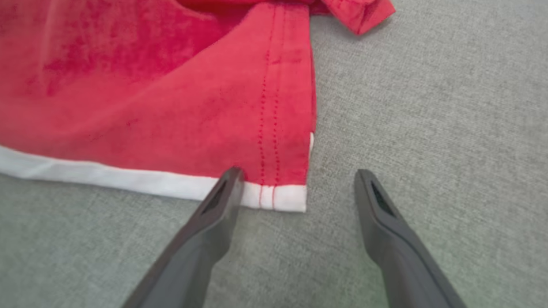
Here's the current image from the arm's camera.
Camera distance of the garment @ <136, 61>? Tell me briefly. Roughly 12.4 centimetres from the viewpoint.
Please compare pixel <456, 107> and pixel <490, 17> and say which is nearer to the camera. Tell me briefly. Closer: pixel <456, 107>
Does the camera see pixel <382, 71> from a shorter distance than pixel <333, 219>? no
please estimate depth for pixel <281, 186>
Answer in a sentence. The camera is 10.3 centimetres from pixel <281, 186>.
Please report the distance between the lens and pixel <184, 179>. Answer in a sentence. The depth is 10.6 centimetres.
